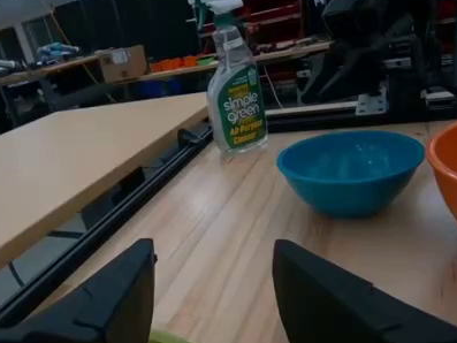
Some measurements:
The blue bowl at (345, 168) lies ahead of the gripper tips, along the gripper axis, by 359 millimetres.
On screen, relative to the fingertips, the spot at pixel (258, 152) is higher.
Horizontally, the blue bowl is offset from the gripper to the right.
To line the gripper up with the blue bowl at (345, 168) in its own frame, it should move 187 millimetres to the right and 76 millimetres down.
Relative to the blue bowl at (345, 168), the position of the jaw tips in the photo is lower.
